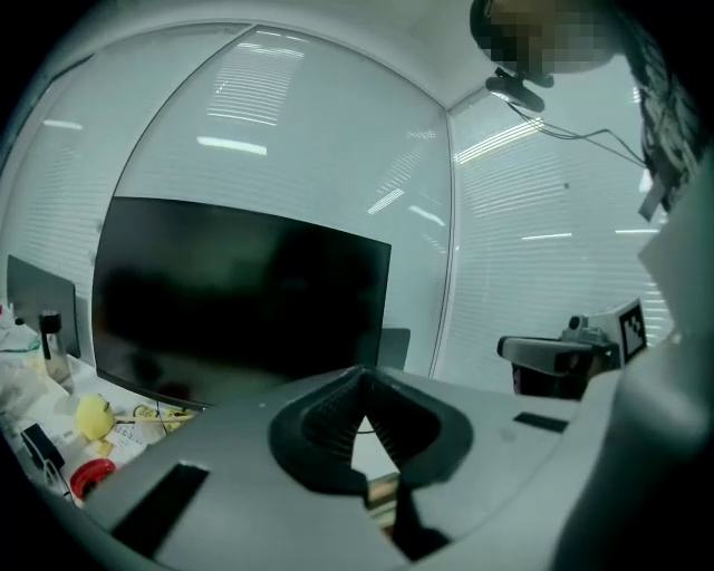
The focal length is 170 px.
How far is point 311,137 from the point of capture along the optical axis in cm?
43.4

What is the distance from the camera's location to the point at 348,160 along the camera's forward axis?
49.3 centimetres

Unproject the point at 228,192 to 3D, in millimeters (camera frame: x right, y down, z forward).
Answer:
(-350, -246, 350)

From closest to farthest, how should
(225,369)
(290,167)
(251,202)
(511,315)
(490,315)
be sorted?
(225,369), (251,202), (290,167), (511,315), (490,315)

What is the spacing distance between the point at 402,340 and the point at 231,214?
579 mm

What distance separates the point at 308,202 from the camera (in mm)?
447

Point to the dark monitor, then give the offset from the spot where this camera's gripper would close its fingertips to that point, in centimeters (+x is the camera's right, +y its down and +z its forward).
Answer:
(235, 296), offset (-20.6, -3.5, 12.5)

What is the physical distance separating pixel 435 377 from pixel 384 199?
797mm

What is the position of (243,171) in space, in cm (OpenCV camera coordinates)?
(-32.1, -31.5, 36.1)

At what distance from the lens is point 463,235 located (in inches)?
27.02

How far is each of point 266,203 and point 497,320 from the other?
843 mm

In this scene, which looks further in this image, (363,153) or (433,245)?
(433,245)

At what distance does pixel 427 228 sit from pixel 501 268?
332mm

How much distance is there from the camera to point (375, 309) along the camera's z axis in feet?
1.101

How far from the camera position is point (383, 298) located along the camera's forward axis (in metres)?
0.344

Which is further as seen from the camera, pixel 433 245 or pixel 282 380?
pixel 433 245

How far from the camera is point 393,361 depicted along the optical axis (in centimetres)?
54.3

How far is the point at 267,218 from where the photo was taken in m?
0.255
